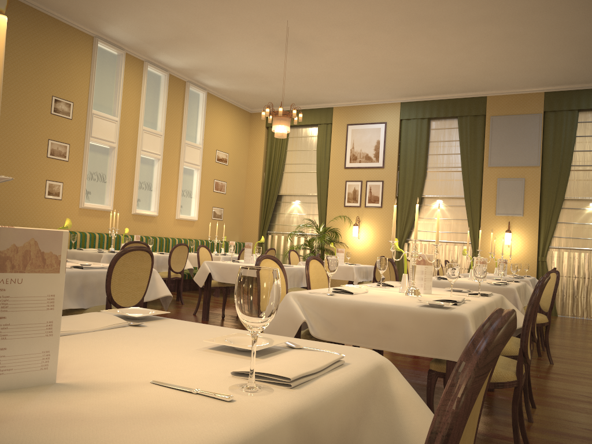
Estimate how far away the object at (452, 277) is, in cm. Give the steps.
Edge pixels: (451, 261), (451, 297)
Physical size ≈ 22.1 cm
Size in the image = 297 - 261 = 36 px
Focal length ≈ 510 px
Distance from the camera = focal length × physical size / size in the image = 510 × 22.1 / 36 = 313.1 cm
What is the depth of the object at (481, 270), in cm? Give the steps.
Edge pixels: (480, 256), (479, 281)
Physical size ≈ 30.2 cm
Size in the image = √((480 - 479)² + (281 - 256)²) = 25 px
Distance from the camera = focal length × physical size / size in the image = 510 × 30.2 / 25 = 616.1 cm
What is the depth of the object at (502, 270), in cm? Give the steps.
Edge pixels: (503, 260), (500, 281)
Physical size ≈ 23.3 cm
Size in the image = √((503 - 500)² + (281 - 260)²) = 21 px
Distance from the camera = focal length × physical size / size in the image = 510 × 23.3 / 21 = 565.9 cm
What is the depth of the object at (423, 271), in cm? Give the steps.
Edge pixels: (425, 253), (422, 293)
Physical size ≈ 27.9 cm
Size in the image = √((425 - 422)² + (293 - 253)²) = 40 px
Distance from the camera = focal length × physical size / size in the image = 510 × 27.9 / 40 = 355.7 cm
